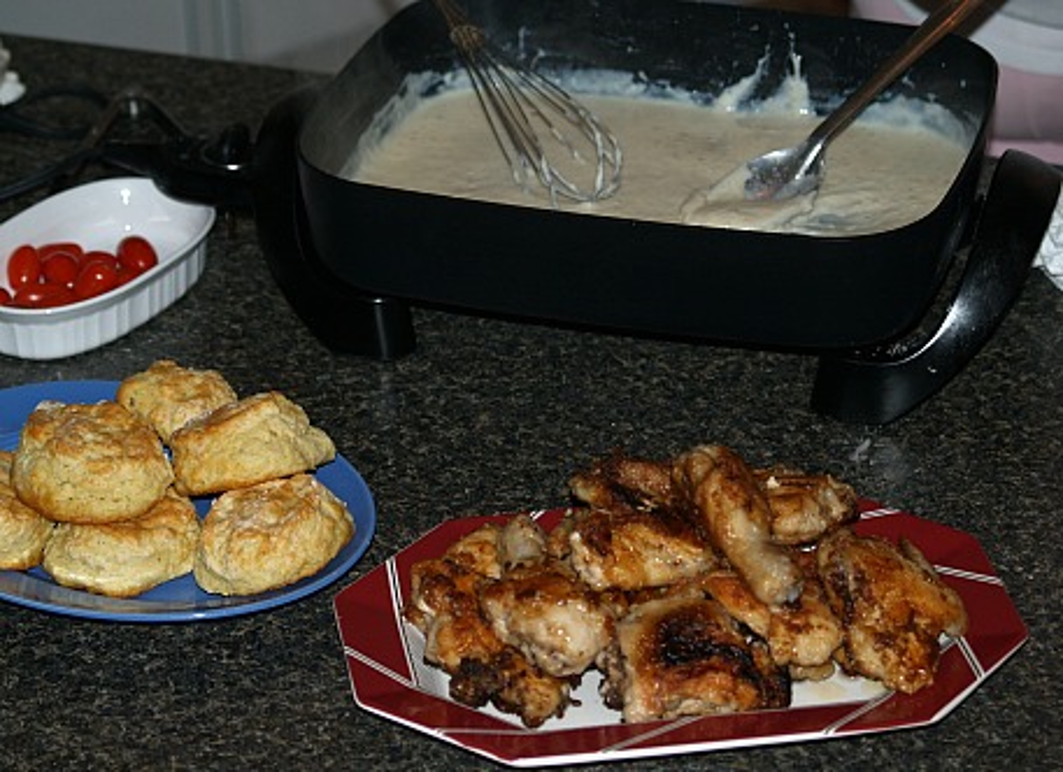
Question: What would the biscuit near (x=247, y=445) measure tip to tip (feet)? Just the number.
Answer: 0.2

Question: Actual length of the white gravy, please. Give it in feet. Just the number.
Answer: 1.1

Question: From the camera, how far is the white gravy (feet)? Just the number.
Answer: 5.0

